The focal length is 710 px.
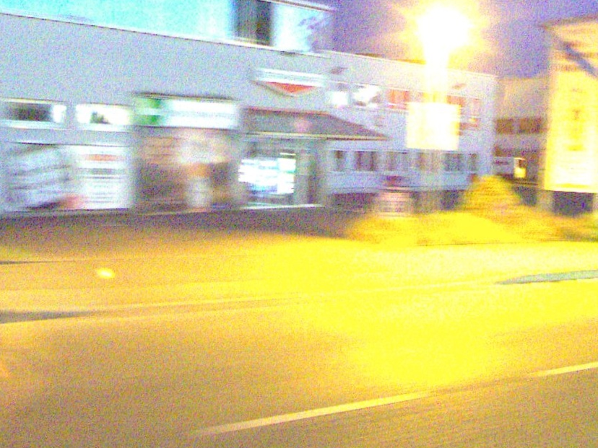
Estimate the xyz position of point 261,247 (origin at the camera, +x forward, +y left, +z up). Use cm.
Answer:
(1341, 73, -41)

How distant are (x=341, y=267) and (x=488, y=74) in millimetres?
34697

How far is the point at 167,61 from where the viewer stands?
21.0 meters

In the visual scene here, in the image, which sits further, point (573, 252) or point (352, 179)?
point (352, 179)

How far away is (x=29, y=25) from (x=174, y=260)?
10534mm

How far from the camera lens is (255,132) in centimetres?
2441

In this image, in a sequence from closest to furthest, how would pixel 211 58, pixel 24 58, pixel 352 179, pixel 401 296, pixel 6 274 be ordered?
pixel 6 274 → pixel 401 296 → pixel 24 58 → pixel 211 58 → pixel 352 179

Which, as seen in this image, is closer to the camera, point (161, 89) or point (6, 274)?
point (6, 274)

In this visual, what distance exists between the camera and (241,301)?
28.3ft

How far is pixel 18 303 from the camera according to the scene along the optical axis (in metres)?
7.42

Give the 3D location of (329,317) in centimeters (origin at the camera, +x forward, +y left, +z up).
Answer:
(816, -33, -101)

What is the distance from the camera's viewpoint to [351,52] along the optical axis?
3490cm

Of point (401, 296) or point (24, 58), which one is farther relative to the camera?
point (24, 58)

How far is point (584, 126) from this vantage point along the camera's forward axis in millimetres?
18331

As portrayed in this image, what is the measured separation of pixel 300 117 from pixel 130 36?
7116 millimetres

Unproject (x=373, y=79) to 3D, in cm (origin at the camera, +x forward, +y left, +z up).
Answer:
(3618, -369, 702)

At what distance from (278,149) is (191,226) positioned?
949cm

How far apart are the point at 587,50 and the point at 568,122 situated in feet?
5.71

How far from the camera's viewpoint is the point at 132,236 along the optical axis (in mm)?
14890

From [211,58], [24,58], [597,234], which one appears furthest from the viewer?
[211,58]

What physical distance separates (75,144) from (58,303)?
12424mm

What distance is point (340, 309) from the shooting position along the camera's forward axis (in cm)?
858

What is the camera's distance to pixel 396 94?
37.6 m
